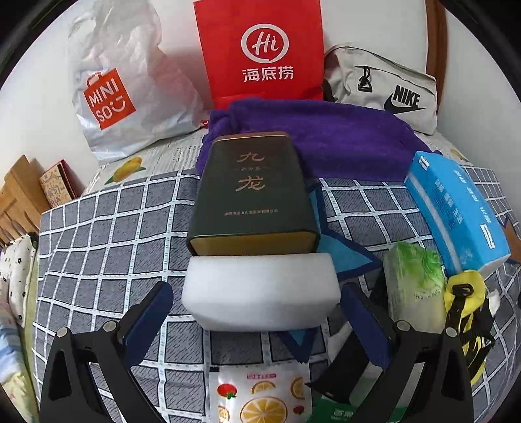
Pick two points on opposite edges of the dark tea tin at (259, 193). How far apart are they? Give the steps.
Actual span ≈ 7.5 cm
Edges: (196, 196), (309, 192)
Apparent span = √((309 - 196)² + (196 - 192)²) = 113 px
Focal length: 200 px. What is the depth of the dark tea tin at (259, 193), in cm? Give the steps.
Depth = focal length · actual span / apparent span = 200 · 7.5 / 113 = 13.3 cm
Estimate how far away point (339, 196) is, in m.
0.20
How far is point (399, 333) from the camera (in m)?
0.06
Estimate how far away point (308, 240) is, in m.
0.11
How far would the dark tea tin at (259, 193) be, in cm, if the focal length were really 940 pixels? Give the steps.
Depth = focal length · actual span / apparent span = 940 · 7.5 / 113 = 62.4 cm
